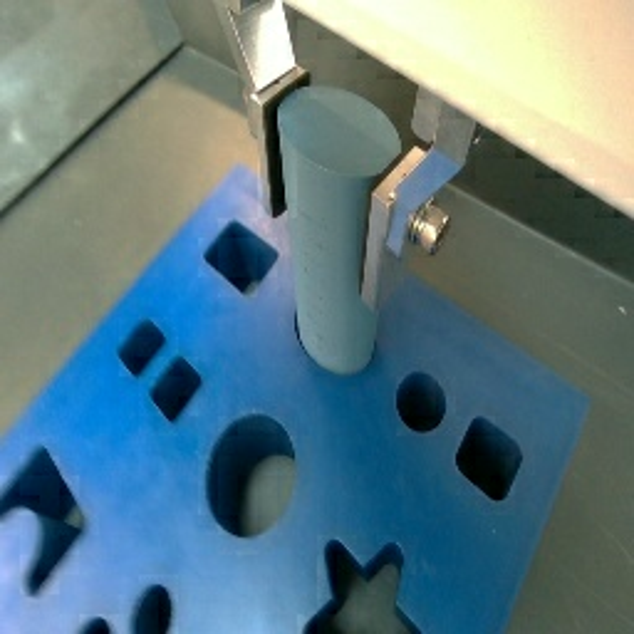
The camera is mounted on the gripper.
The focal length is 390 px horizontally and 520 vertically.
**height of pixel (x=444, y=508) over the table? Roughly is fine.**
Approx. 50 mm.

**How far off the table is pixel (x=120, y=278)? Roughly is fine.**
Approx. 0 mm.

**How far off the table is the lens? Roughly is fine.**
Approx. 225 mm.

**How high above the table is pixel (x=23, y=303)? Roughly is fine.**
Approx. 0 mm.

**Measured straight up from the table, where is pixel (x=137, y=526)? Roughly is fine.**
Approx. 50 mm.

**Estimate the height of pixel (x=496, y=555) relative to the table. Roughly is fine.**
Approx. 50 mm.

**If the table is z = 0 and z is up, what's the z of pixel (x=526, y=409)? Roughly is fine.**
Approx. 49 mm.

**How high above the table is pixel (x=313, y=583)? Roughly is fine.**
Approx. 50 mm.

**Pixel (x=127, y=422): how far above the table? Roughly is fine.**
Approx. 50 mm.

